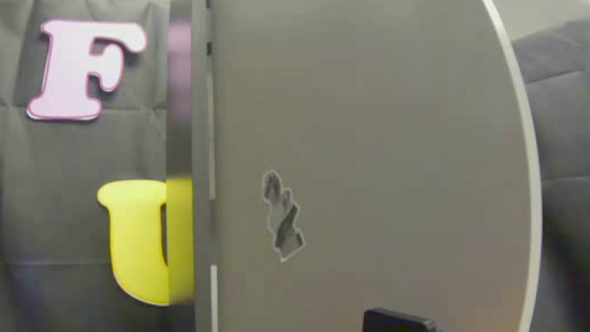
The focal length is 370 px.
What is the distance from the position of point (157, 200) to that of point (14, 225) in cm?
33.9

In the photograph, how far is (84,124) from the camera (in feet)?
2.505

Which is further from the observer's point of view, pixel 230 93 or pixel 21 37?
pixel 21 37

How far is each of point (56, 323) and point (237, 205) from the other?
636mm

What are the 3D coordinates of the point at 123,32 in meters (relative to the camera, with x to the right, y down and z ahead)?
(-0.450, -0.434, 0.878)

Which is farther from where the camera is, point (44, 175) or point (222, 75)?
point (44, 175)

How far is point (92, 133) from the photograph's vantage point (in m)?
0.768

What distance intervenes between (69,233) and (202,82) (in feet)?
1.905

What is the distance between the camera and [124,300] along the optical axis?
69.8cm

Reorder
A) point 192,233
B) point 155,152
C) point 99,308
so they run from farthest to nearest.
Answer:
1. point 155,152
2. point 99,308
3. point 192,233

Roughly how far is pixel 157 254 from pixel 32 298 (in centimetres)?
31.0

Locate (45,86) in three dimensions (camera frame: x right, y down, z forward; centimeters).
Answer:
(-59.4, -23.9, 72.9)

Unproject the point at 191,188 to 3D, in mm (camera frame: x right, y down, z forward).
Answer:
(-94, 23, 321)

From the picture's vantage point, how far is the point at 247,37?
1.015 feet

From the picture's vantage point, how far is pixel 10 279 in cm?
56.2

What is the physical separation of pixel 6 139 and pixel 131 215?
0.366 metres

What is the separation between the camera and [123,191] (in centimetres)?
76.7

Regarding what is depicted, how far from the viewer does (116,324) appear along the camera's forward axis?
0.671 m

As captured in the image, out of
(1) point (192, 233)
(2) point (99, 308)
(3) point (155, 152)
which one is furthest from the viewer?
(3) point (155, 152)

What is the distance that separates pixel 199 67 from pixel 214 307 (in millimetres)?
262

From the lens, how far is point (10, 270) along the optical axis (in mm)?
568

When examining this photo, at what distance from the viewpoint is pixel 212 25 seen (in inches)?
14.62

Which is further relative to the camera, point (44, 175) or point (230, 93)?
point (44, 175)
